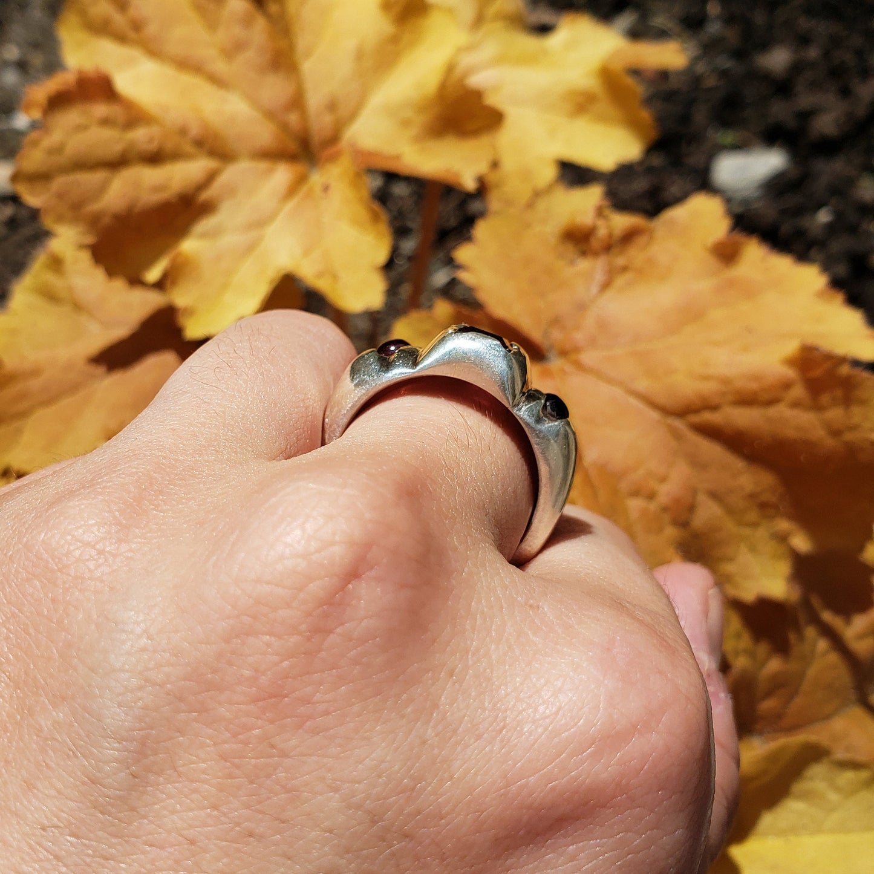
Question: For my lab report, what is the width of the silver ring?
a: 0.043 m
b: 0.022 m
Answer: b: 0.022 m

